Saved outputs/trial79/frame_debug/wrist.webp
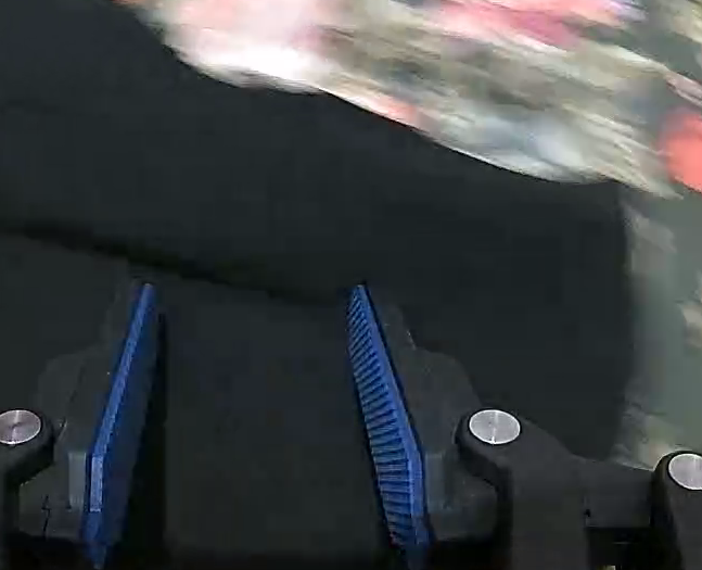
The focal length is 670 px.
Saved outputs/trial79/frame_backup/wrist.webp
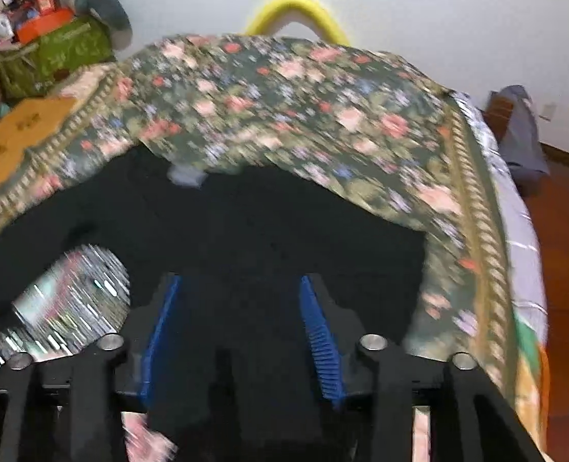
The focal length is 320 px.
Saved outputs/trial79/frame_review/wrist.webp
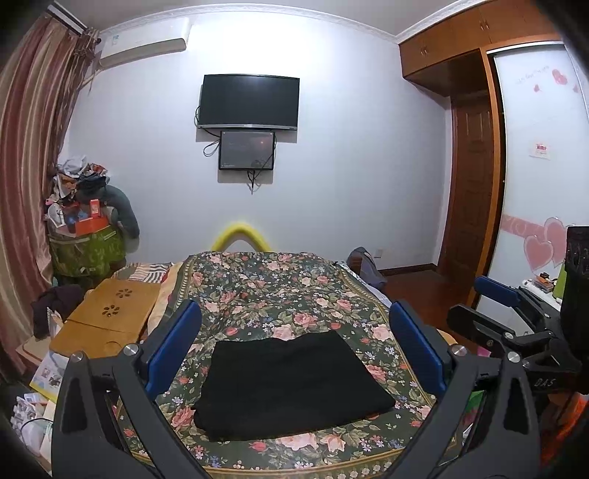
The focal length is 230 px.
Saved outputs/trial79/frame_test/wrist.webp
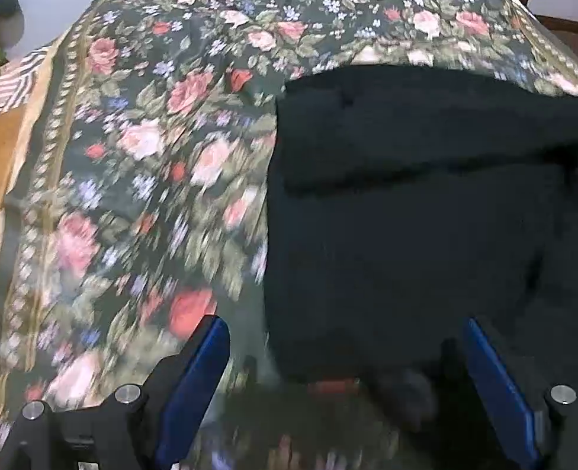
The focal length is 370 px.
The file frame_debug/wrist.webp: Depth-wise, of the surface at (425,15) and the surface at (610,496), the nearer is the surface at (610,496).
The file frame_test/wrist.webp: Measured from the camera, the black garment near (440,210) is 176 mm away.
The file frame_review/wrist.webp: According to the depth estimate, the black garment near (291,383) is 332 mm from the camera.
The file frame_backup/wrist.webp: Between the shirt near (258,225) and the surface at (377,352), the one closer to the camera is the surface at (377,352).
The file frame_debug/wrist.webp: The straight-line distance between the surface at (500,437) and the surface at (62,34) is 142 mm.
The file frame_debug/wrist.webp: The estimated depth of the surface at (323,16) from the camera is 161 mm.
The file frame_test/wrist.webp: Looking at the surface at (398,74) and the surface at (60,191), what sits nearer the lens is the surface at (398,74).
